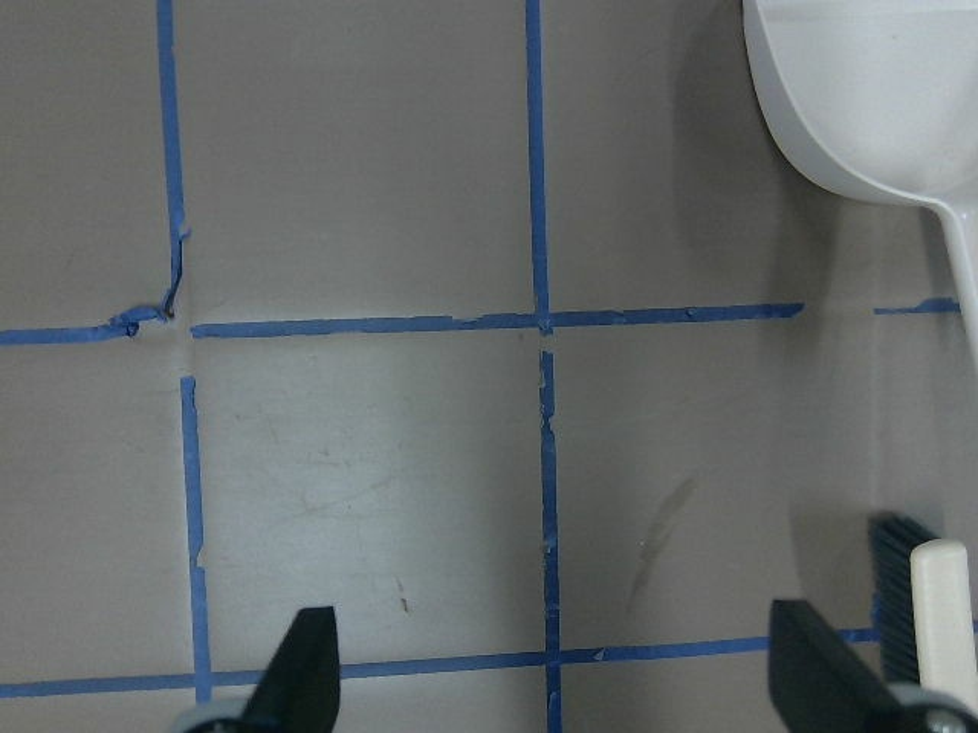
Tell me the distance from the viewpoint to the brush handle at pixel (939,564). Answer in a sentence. It's 45.8 cm away.
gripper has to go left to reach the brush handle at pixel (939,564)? no
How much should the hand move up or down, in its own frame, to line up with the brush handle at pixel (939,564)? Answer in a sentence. You'd move 10.2 cm down.
